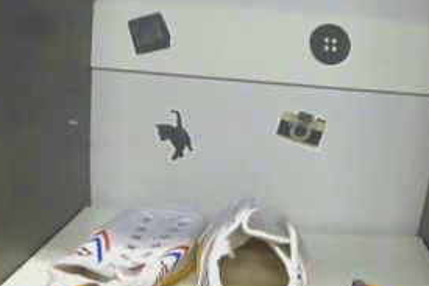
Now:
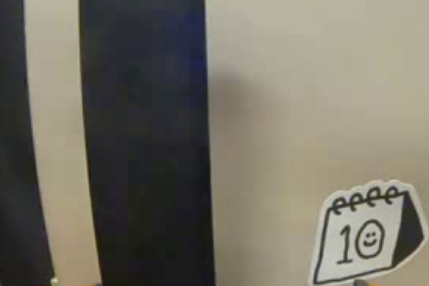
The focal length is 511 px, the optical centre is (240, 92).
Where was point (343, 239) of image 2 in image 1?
out of view
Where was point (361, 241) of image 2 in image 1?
out of view
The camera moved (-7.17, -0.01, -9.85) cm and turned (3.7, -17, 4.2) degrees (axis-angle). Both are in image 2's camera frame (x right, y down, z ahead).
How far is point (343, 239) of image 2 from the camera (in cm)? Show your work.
Match in image 1: out of view, so can't triangulate
Estimated depth ≈ 16.9 cm
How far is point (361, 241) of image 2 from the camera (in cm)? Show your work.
Match in image 1: out of view, so can't triangulate
Estimated depth ≈ 17.0 cm
